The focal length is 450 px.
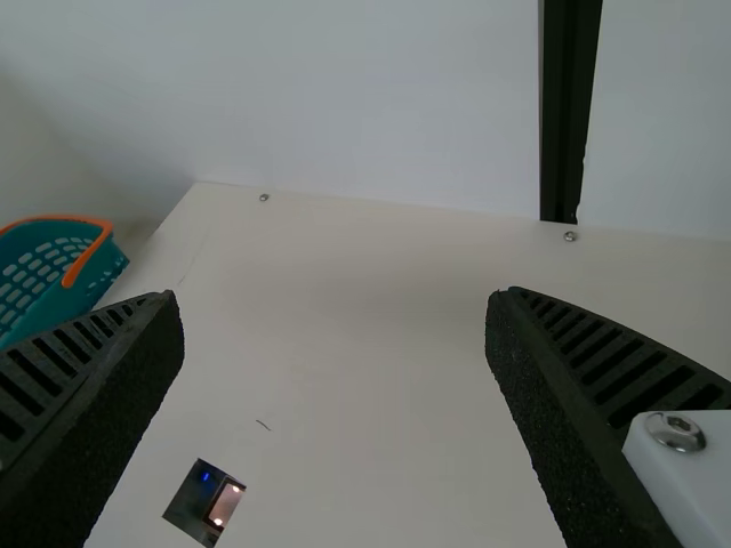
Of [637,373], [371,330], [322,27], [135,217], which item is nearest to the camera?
[637,373]

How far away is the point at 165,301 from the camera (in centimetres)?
10.2

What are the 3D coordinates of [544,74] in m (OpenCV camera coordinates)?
(0.151, -0.168, 0.377)

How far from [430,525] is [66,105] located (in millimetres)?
826

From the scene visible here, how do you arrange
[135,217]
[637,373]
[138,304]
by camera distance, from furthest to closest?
[135,217], [138,304], [637,373]

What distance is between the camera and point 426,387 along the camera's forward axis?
437mm

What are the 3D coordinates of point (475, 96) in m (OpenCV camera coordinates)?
(0.103, -0.167, 0.422)

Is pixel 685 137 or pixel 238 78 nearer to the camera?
pixel 685 137

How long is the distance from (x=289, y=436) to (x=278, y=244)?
10.53 inches

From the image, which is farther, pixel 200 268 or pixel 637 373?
pixel 200 268

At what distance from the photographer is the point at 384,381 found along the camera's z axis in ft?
1.490

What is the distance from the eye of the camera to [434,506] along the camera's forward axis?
37.3 centimetres

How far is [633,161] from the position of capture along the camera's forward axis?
1.340ft

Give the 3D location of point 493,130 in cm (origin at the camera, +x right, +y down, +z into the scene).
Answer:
(12.7, -14.2, 44.5)

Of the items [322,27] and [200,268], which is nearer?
[322,27]

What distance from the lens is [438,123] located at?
46.6cm

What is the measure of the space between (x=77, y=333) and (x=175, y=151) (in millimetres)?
707

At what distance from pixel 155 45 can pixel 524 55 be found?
1.418 feet

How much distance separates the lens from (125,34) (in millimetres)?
546

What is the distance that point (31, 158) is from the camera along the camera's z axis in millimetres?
800

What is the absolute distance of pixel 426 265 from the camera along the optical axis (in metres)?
0.526

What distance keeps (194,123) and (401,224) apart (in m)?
0.331

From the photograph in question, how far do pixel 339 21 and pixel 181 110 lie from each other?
0.312 m
